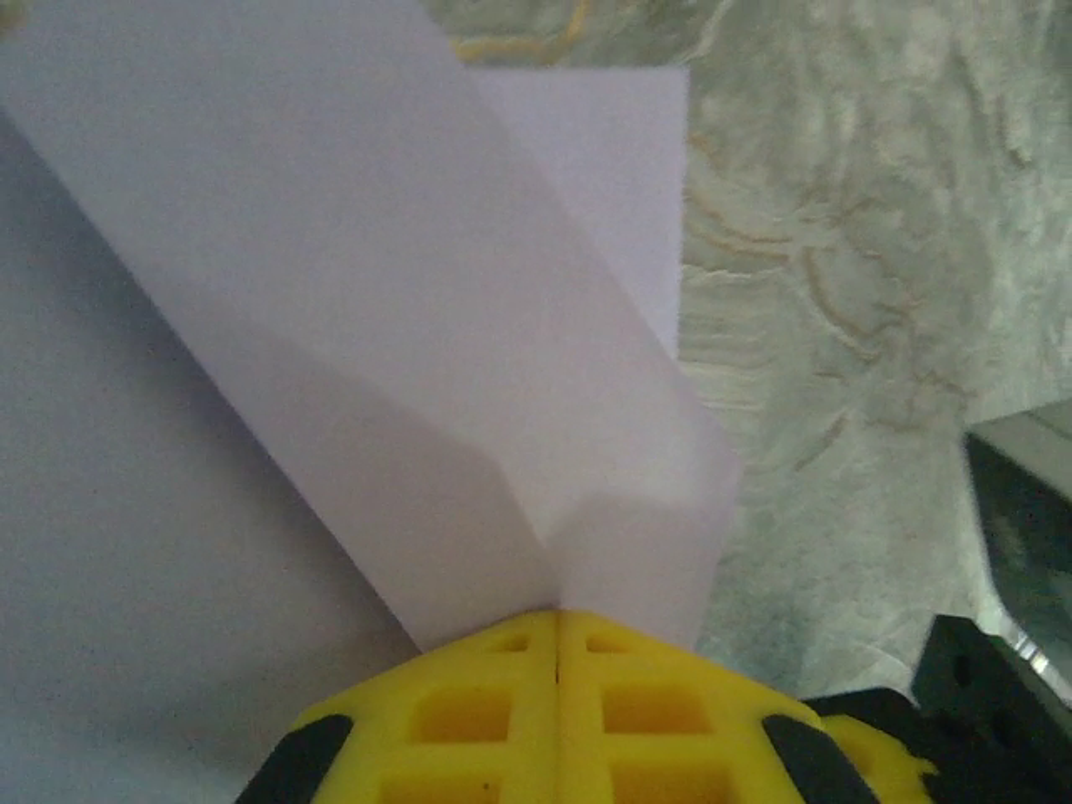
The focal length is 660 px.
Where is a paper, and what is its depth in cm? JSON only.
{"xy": [298, 175], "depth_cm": 6.2}
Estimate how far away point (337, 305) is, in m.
0.066
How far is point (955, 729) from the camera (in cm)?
13.3
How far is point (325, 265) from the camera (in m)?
0.065
